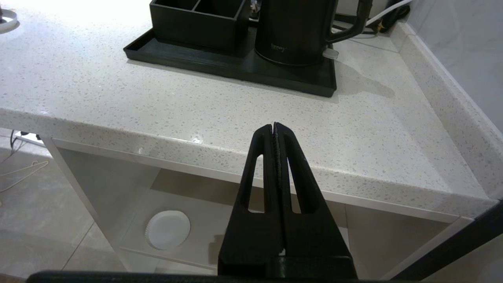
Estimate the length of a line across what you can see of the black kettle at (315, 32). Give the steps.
True size ≈ 17.9 cm
Opposite edges: (257, 32), (360, 32)
Apparent size = 360 − 257 = 103 px
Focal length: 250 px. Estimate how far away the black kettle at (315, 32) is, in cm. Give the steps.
Distance = focal length × true size / apparent size = 250 × 17.9 / 103 = 43.4 cm
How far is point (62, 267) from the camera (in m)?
0.996
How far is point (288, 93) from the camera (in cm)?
39.6
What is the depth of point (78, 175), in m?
0.410
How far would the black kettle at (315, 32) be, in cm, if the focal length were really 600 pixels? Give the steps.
Distance = focal length × true size / apparent size = 600 × 17.9 / 103 = 104.3 cm
